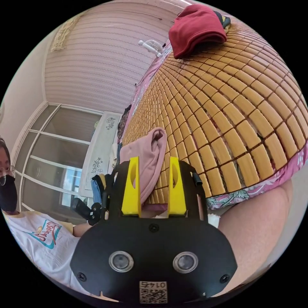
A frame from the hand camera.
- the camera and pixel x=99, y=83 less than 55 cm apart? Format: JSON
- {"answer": false}
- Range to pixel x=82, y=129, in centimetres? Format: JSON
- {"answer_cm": 155.4}
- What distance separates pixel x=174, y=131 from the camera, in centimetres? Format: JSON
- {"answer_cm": 21.3}
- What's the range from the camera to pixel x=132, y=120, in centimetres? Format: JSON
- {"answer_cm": 79.8}
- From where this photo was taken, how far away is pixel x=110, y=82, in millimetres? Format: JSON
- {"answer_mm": 1286}
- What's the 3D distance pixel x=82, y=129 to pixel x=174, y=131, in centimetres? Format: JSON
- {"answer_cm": 218.0}
